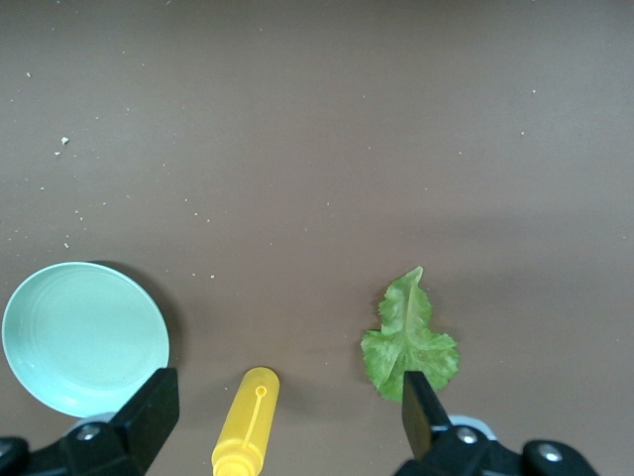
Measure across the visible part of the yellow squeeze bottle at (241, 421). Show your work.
True size ~ 4.6 cm
Edge pixels: (225, 418), (270, 428)
Size in pixels = sqrt((270 - 225)**2 + (428 - 418)**2) = 46 px
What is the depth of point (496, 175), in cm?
43.8
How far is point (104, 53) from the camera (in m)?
0.419
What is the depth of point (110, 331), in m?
0.468
